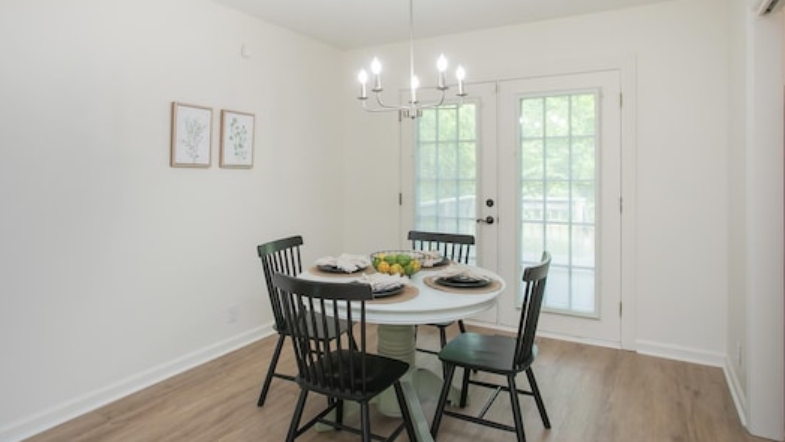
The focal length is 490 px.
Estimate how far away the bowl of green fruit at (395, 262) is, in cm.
262.1
